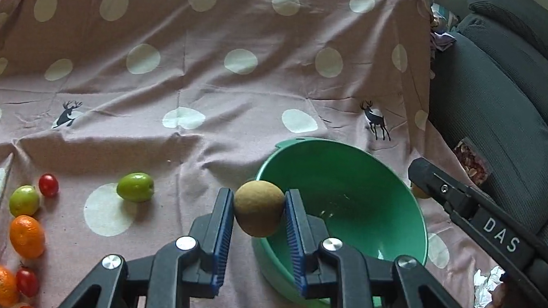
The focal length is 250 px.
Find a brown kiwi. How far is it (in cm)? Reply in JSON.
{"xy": [259, 208], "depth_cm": 10.7}
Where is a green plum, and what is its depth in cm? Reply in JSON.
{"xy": [134, 188], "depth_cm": 24.5}
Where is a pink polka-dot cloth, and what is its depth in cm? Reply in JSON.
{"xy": [179, 80], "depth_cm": 42.5}
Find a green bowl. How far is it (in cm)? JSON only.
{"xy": [378, 194], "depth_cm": 29.5}
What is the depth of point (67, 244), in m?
0.189
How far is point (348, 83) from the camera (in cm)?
52.9
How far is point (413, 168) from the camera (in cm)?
14.4
